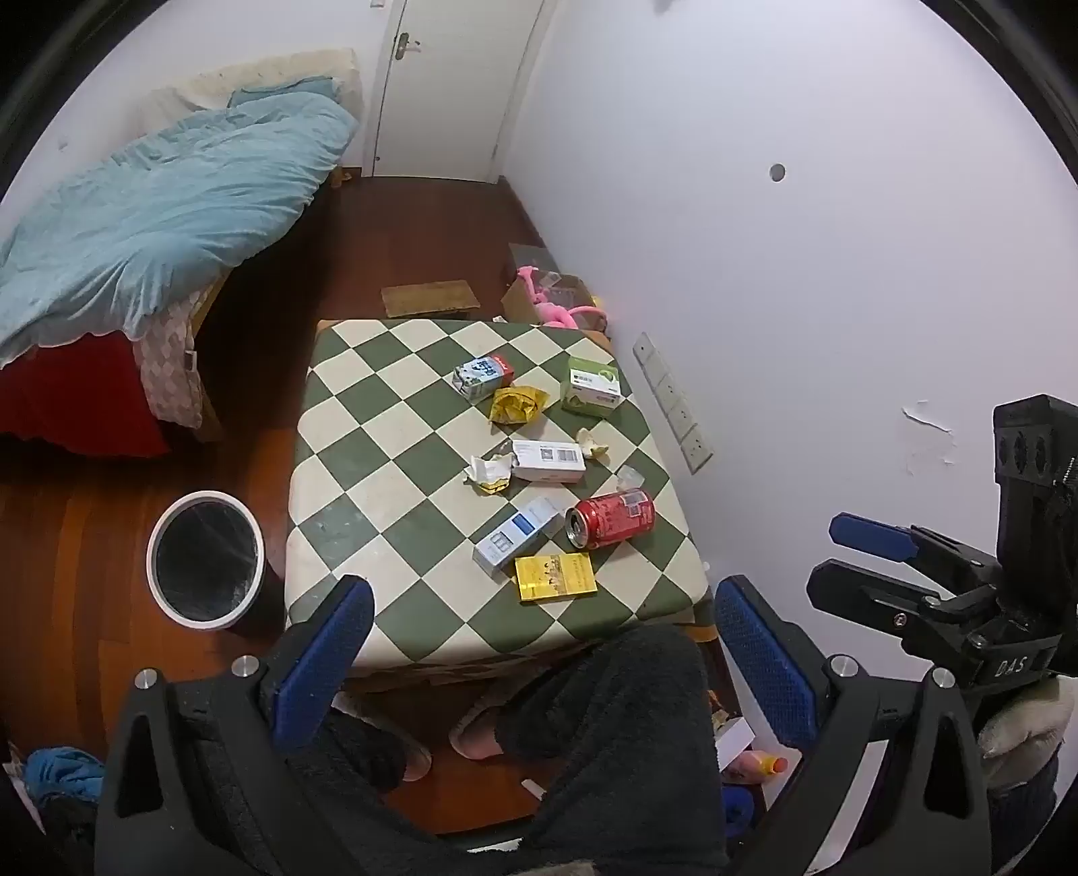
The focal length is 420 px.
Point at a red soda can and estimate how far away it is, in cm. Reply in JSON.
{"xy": [600, 521], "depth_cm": 50.3}
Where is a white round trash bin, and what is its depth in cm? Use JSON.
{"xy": [207, 548], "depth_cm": 62.0}
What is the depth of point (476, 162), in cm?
220.6
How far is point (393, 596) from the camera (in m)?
0.440
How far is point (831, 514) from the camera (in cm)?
63.9
